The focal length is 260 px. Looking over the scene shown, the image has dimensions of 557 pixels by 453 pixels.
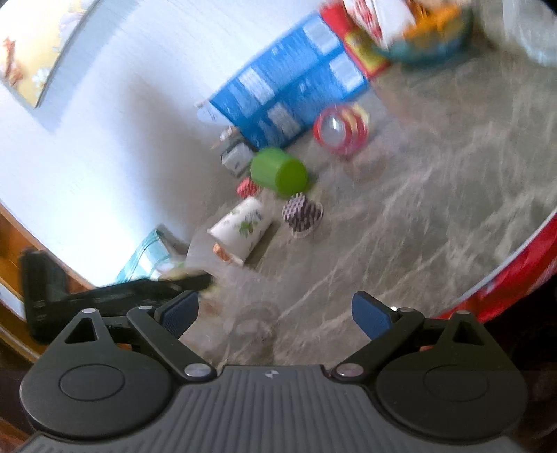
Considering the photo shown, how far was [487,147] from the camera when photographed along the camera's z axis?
18.1 cm

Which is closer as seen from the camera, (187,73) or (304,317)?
(304,317)

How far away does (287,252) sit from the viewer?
1.063 ft

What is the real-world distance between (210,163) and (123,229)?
0.510 metres

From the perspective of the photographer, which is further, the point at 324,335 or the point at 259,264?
the point at 259,264

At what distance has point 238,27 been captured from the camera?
24.30 inches

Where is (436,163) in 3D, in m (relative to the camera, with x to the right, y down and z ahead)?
(0.168, -0.070, 0.225)

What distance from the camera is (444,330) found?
67mm

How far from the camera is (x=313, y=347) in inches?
8.08

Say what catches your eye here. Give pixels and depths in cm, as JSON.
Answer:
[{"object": "green cup", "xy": [279, 173], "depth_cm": 37.4}]

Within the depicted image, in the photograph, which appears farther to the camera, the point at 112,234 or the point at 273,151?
the point at 112,234

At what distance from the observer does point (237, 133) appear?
581 millimetres

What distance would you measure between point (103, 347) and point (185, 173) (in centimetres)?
90.9

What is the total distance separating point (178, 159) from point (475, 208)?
89.0 cm

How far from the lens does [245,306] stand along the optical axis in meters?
0.314

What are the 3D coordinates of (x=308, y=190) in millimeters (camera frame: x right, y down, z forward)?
(51, -61, 386)

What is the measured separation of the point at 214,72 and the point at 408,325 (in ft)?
2.804

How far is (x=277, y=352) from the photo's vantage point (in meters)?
0.229
